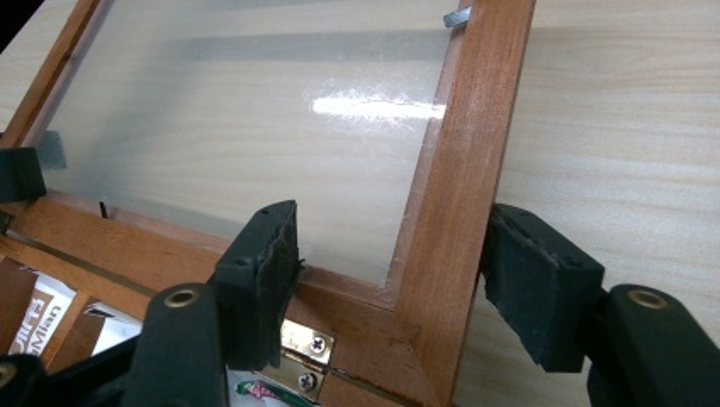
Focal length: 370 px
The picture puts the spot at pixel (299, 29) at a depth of 24.0 cm.
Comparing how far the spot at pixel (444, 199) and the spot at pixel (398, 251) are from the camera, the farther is the spot at pixel (398, 251).
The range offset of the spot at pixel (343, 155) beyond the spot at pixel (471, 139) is 9.0 cm.
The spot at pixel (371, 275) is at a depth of 15.1 cm.
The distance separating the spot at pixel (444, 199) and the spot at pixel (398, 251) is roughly 5.8 cm.
